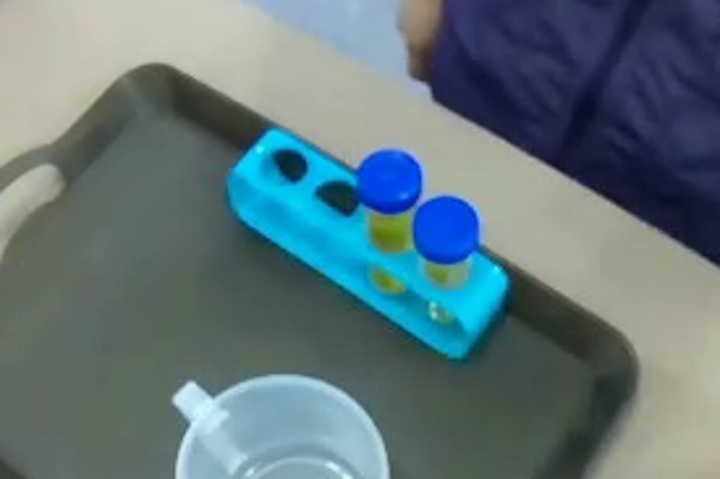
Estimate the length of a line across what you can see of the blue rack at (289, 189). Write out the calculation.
Actual size ≈ 17.4 cm
Opposite edges: (241, 157), (490, 321)
Size in pixels = √((490 - 241)² + (321 - 157)²) = 298 px
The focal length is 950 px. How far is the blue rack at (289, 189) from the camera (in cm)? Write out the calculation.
Depth = focal length × actual size / size in pixels = 950 × 17.4 / 298 = 55.5 cm
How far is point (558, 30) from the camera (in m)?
0.59
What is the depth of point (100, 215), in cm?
60.5
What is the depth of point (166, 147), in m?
0.62
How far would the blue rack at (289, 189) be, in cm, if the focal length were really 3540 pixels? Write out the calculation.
Depth = focal length × actual size / size in pixels = 3540 × 17.4 / 298 = 206.7 cm
